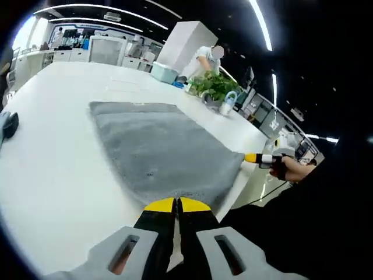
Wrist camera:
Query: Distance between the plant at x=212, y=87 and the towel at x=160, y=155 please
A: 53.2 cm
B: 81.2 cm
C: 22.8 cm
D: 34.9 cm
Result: B: 81.2 cm
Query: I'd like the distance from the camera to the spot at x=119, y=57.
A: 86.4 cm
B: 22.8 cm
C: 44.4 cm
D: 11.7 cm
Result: A: 86.4 cm
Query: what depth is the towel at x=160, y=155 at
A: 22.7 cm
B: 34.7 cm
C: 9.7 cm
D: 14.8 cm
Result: A: 22.7 cm
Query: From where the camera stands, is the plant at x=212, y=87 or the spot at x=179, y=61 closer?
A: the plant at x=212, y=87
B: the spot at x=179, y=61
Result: A: the plant at x=212, y=87
